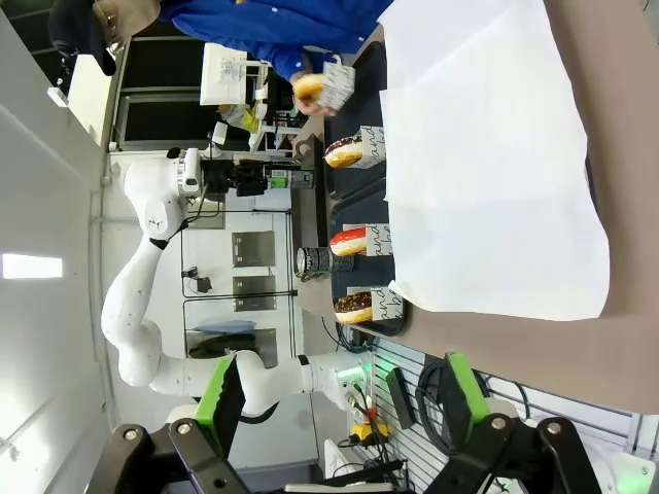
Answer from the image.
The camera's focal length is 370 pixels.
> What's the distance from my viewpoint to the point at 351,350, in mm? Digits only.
1114
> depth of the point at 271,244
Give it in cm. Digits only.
478
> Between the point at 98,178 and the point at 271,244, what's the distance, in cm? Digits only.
238
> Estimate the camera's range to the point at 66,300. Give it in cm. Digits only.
306
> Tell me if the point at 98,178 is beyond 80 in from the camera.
Yes.
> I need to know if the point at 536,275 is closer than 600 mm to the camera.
Yes.
